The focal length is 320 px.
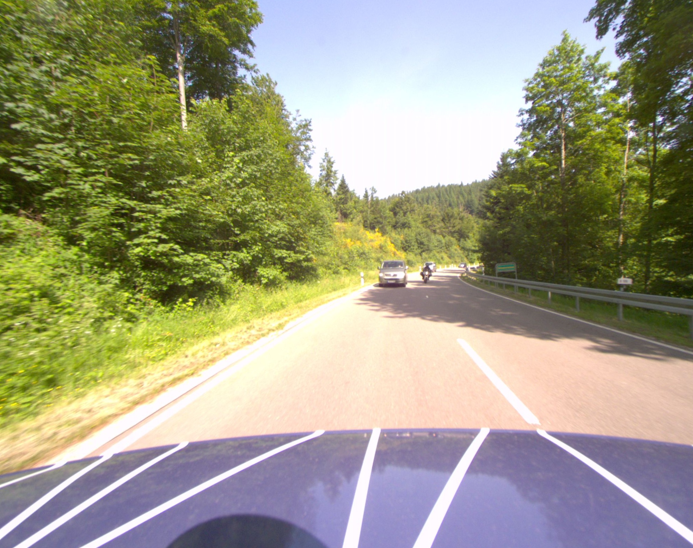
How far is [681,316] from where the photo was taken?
5.73 m

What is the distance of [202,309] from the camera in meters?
10.2

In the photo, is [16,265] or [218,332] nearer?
[16,265]

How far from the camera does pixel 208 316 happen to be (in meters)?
10.3

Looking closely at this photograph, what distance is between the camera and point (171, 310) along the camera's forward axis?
955 centimetres

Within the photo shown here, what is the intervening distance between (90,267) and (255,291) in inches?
240

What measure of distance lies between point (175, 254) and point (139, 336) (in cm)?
203

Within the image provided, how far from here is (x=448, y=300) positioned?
14.3 m

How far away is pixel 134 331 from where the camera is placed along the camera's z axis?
8.30 meters

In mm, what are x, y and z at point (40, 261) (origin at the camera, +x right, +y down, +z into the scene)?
(-6145, -252, 7183)

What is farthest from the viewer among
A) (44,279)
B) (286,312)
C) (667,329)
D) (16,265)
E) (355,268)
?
(355,268)

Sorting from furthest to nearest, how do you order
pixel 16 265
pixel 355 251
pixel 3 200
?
pixel 355 251 > pixel 3 200 > pixel 16 265

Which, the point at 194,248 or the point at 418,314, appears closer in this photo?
the point at 418,314

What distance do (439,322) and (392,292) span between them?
988 cm

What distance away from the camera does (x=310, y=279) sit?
2133 centimetres

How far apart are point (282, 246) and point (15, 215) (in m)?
10.3

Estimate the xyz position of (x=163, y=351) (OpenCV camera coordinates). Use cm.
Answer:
(-392, 167, 748)

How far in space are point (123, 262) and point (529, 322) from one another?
11.0m

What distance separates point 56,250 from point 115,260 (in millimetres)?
1141

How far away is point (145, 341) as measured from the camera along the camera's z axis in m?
7.49

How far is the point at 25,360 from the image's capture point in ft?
18.0

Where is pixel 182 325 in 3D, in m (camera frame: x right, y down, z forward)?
(-4.19, 1.33, 8.86)

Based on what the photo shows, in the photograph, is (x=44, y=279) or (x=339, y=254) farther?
(x=339, y=254)
